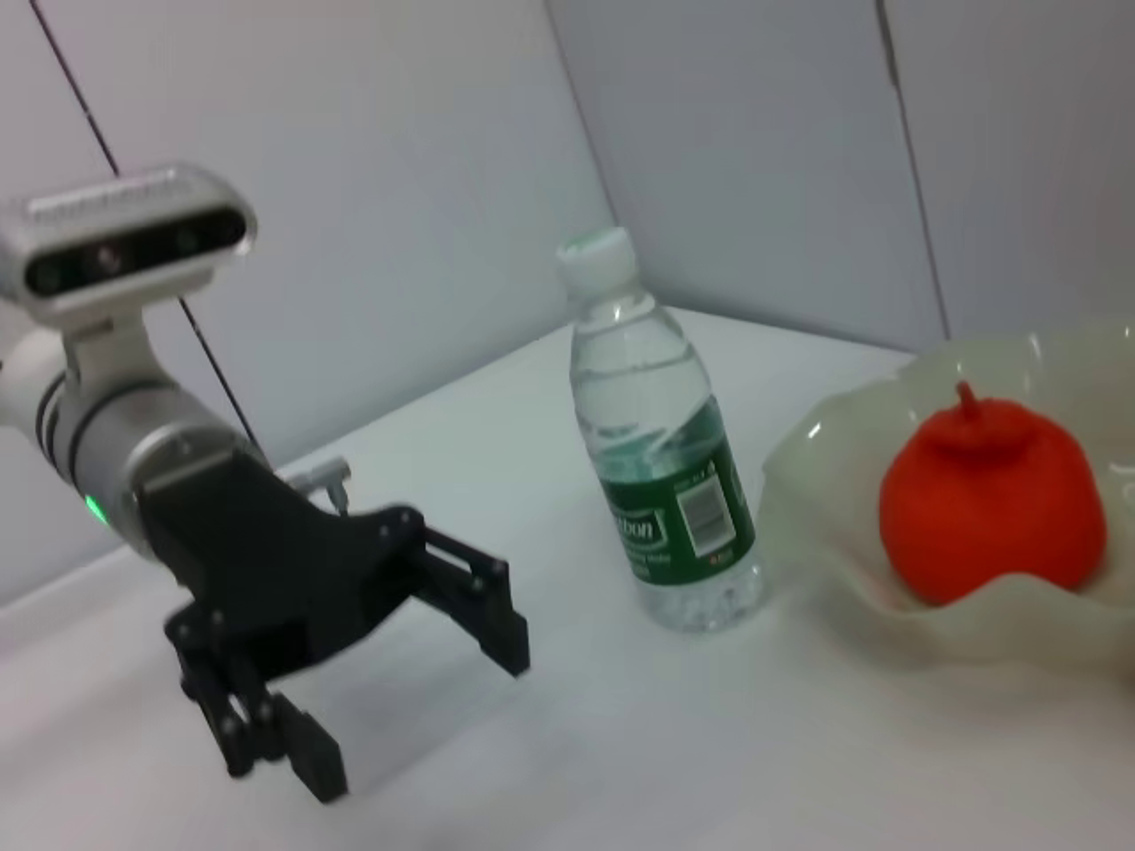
Ignore everything else; how wide is the bottle? (in centimeters) Just the number.
=> 5.7
how long the bottle in real life
(in centimeters) Just the number.
=> 18.7
The fruit plate — depth? (in centimeters) Just the number.
=> 47.1
I'm curious how wide the white cap is. (in centimeters) Just the number.
=> 3.1
